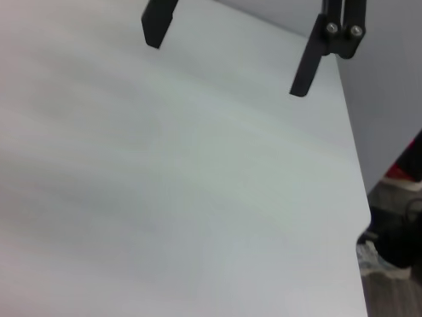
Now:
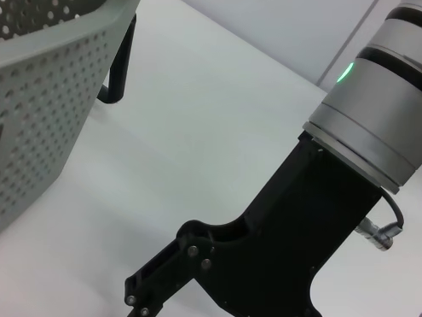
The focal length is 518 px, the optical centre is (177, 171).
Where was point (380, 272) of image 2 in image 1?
[311, 205]
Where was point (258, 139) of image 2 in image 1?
[163, 88]
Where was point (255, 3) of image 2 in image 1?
out of view
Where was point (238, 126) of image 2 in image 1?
[138, 78]
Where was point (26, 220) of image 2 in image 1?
out of view
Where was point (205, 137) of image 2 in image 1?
[104, 106]
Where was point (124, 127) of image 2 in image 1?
[5, 123]
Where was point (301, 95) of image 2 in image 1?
[200, 16]
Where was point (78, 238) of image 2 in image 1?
out of view
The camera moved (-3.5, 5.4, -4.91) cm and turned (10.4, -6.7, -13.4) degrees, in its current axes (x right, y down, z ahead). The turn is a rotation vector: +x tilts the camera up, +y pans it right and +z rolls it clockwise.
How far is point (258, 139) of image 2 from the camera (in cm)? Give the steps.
Match in image 1: (163, 88)
Lens distortion: small
With the camera's turn undone = (163, 88) rotated by (-10.4, 6.7, 13.4) degrees = (232, 188)
Shift in y = 188 - 139 = 49 px
Pixels from centre = 188 - 171 = 17 px
Depth = (focal length * move down - pixels from centre * move ahead) / shift = (518 * 5.4 - 17 * (-4.91)) / 49 = (2797.2 - (-83.47)) / 49 = 2880.67 / 49 = 58.8 cm
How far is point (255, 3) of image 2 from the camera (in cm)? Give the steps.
Match in image 1: out of view, so can't triangulate
Depth ~ 82.6 cm
